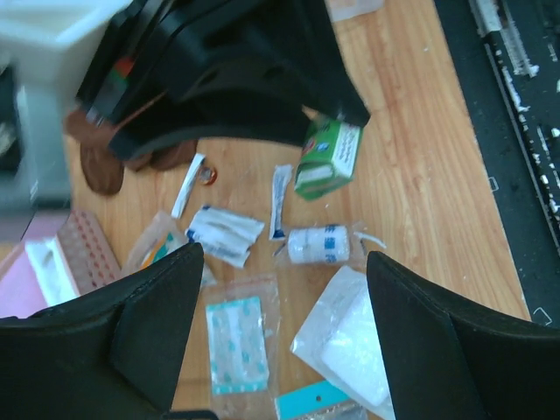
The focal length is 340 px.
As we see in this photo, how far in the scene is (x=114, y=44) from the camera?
10.2cm

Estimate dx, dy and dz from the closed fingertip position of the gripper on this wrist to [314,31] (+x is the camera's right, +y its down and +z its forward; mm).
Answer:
(15, -108, 18)

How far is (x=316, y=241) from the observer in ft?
1.02

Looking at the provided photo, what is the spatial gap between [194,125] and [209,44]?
57 millimetres

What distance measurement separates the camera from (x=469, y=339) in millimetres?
66

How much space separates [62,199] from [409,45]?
369mm

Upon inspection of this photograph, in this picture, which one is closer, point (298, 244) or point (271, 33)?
point (271, 33)

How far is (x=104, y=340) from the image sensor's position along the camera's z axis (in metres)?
0.07

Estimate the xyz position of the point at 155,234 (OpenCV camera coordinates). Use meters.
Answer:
(-0.154, 0.026, 0.404)

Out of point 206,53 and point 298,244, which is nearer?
point 206,53

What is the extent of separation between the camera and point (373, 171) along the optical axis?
337 millimetres

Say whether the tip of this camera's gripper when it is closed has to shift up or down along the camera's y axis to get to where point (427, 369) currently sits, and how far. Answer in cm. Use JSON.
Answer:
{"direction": "down", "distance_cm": 2.1}

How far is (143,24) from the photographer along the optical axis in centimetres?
10.0

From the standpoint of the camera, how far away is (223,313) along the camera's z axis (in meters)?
0.36

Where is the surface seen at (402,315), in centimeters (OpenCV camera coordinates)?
(3.6, 3.1, 10.4)

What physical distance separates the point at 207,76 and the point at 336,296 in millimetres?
253

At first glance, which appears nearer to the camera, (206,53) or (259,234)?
(206,53)

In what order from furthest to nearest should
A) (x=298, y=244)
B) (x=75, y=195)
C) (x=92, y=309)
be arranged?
(x=75, y=195)
(x=298, y=244)
(x=92, y=309)

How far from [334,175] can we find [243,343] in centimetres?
24.5

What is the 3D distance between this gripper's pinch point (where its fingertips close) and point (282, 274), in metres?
0.20

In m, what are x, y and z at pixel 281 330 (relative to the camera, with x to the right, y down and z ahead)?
(-0.004, 0.115, 0.335)

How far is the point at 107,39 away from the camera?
0.334 ft

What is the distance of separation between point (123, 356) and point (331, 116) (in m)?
0.14

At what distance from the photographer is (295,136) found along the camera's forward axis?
193 millimetres

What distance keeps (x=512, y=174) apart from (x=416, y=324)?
280 mm

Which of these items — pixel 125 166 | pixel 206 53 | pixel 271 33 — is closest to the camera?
pixel 206 53

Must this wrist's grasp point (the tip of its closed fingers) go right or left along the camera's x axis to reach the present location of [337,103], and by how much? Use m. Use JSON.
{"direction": "right", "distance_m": 0.026}
